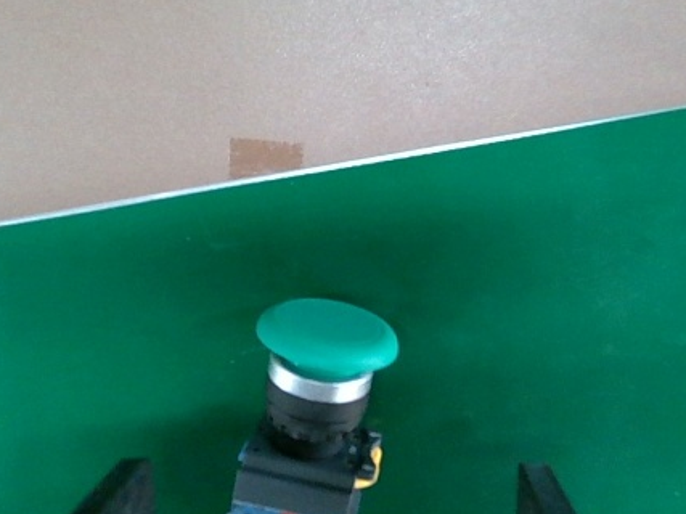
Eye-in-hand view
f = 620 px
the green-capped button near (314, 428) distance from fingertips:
15 millimeters
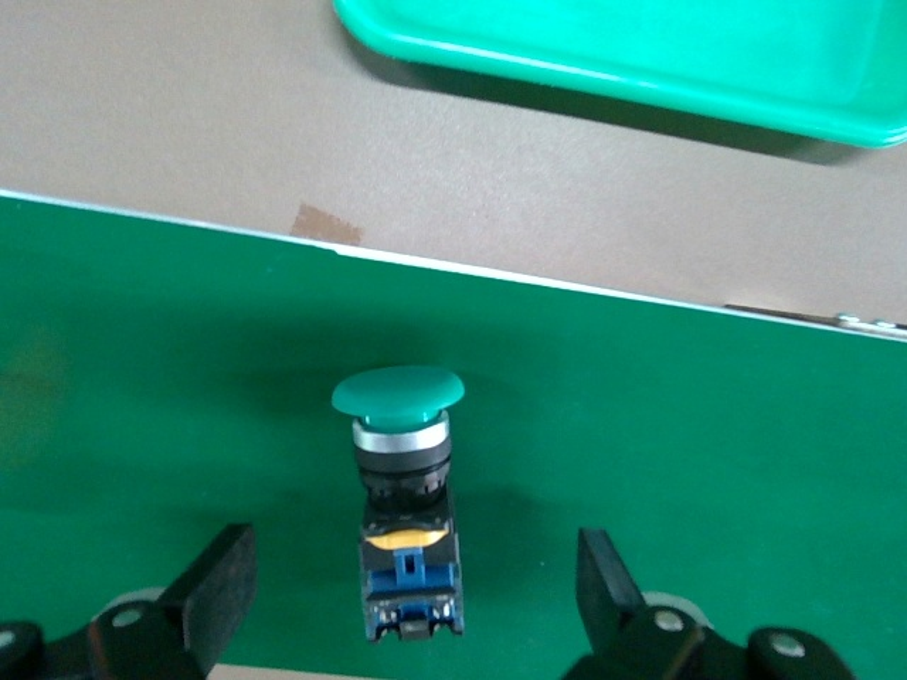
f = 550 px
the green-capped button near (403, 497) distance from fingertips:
23 millimeters
